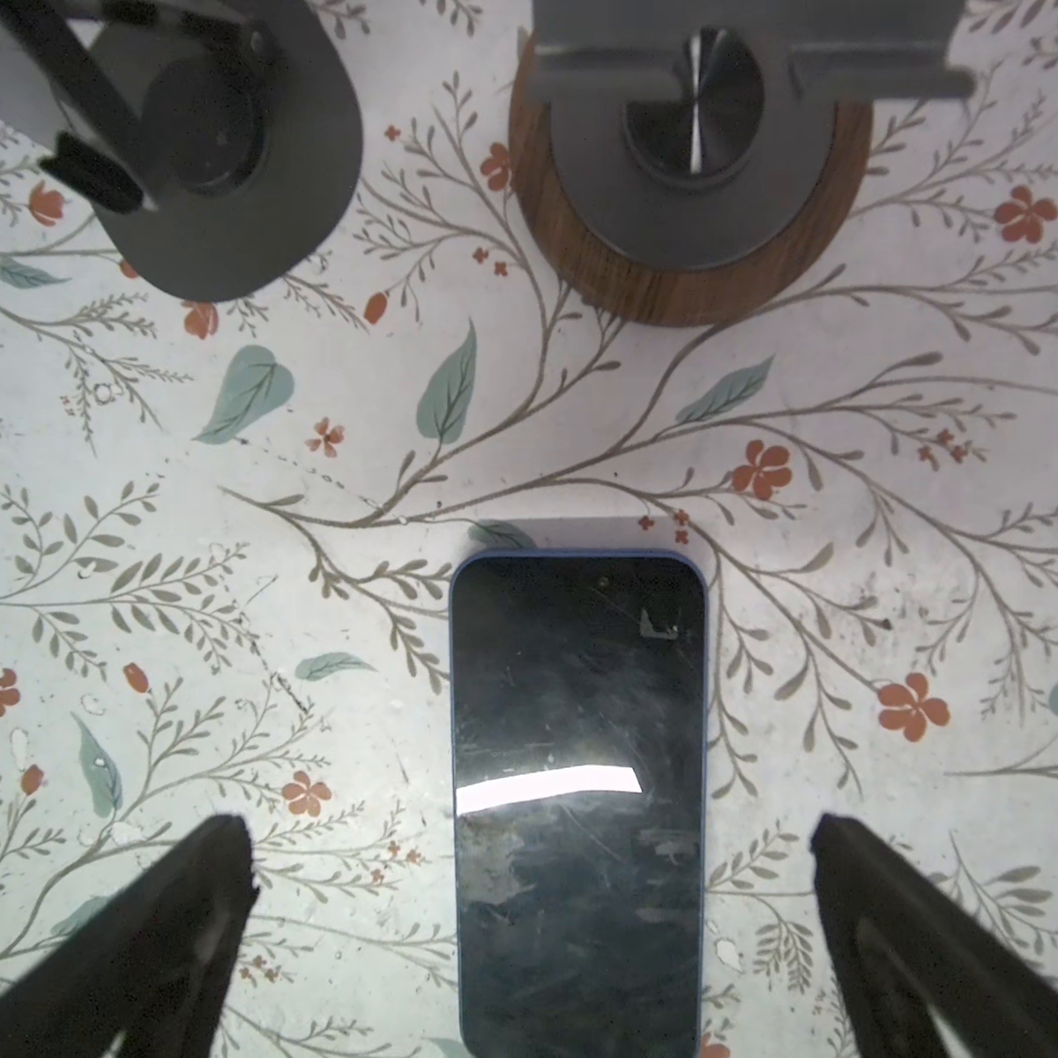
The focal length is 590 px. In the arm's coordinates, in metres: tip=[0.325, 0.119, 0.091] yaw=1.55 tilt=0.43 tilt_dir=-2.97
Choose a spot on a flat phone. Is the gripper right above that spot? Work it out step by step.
Flat phone: at (578, 797)
Where the gripper would land: (559, 701)
Offset right in the image ~ 0.006 m
Offset up in the image ~ -0.026 m
Image right, in the arm's axes = (cos(yaw), sin(yaw)) = (cos(1.55), sin(1.55)) = (0.021, 1.000)
Image up, in the arm's axes = (-sin(yaw), cos(yaw)) = (-1.000, 0.021)
Move = offset right * image right + offset up * image up = 0.006 * (0.021, 1.000) + (-0.026) * (-1.000, 0.021) = (0.026, 0.005) m
New position = tip + move = (0.325, 0.119) + (0.026, 0.005) = (0.351, 0.124) m
Distance to move = sqrt(0.026**2 + 0.005**2) = 0.026 m
Lined up (within 0.02 m)? 0.026 >= 0.02, so no
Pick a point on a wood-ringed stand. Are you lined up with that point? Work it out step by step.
Wood-ringed stand: at (687, 163)
Where the gripper would land: (559, 701)
Offset right in the image ~ 0.032 m
Offset up in the image ~ 0.133 m
Image right, in the arm's axes = (cos(yaw), sin(yaw)) = (cos(1.55), sin(1.55)) = (0.021, 1.000)
Image up, in the arm's axes = (-sin(yaw), cos(yaw)) = (-1.000, 0.021)
Move = offset right * image right + offset up * image up = 0.032 * (0.021, 1.000) + 0.133 * (-1.000, 0.021) = (-0.132, 0.035) m
New position = tip + move = (0.325, 0.119) + (-0.132, 0.035) = (0.193, 0.154) m
Distance to move = sqrt((-0.132)**2 + 0.035**2) = 0.137 m
Lined up (within 0.02 m)? 0.137 >= 0.02, so no
